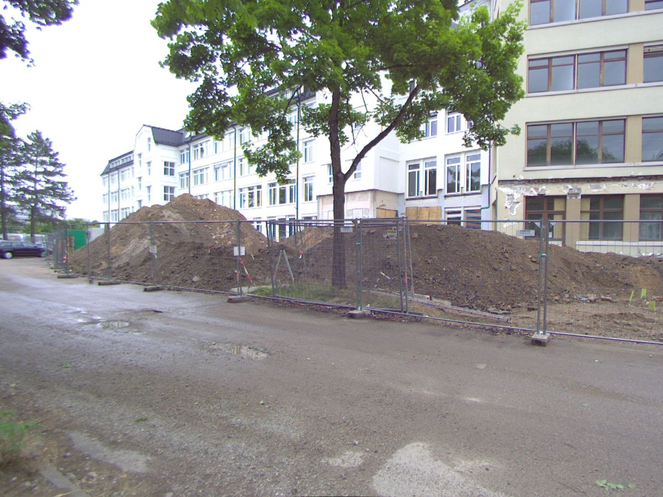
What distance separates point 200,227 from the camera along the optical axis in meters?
22.0

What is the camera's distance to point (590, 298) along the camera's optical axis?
1194cm

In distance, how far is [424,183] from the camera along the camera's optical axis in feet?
113

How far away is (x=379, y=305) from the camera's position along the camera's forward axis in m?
8.82

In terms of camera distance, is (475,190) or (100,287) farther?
(475,190)

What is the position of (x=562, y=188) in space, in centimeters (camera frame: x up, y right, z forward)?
(339, 1347, 2357)

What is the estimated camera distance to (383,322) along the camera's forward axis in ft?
25.7

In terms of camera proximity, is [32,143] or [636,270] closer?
[636,270]

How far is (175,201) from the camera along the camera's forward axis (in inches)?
900

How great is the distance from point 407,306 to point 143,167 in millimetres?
68745

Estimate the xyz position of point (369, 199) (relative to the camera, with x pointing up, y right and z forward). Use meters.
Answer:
(3.99, 3.18, 34.29)

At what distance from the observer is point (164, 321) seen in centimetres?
742

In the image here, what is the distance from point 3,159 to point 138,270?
175 ft

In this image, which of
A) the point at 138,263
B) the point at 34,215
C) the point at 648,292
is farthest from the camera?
the point at 34,215

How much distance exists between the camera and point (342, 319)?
315 inches

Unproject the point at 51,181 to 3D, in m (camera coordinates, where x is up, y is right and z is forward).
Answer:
(8.64, -37.50, 55.42)

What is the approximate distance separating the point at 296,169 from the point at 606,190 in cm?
3066

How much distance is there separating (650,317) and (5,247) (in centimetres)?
4442

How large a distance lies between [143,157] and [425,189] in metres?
52.1

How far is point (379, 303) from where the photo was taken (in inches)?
354

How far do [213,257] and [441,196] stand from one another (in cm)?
2389

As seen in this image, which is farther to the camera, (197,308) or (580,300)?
(580,300)

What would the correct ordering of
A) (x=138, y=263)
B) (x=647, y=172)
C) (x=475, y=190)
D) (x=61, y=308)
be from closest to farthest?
(x=61, y=308) < (x=138, y=263) < (x=647, y=172) < (x=475, y=190)
